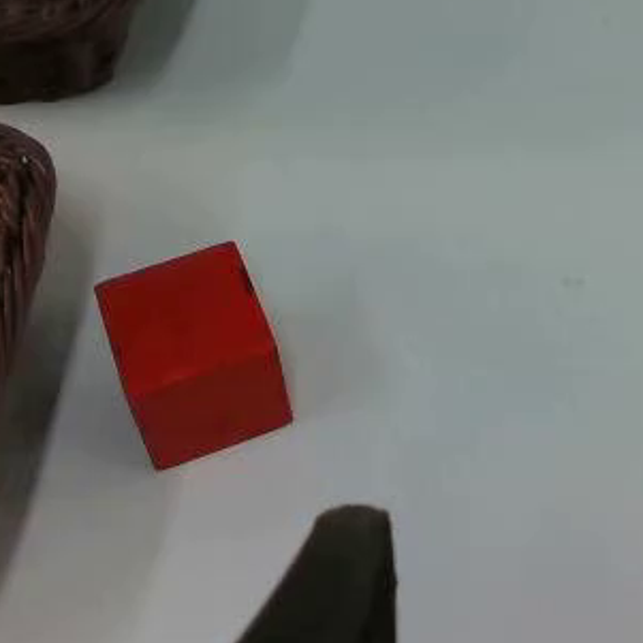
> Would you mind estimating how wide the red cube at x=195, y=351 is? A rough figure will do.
Roughly 5 cm.
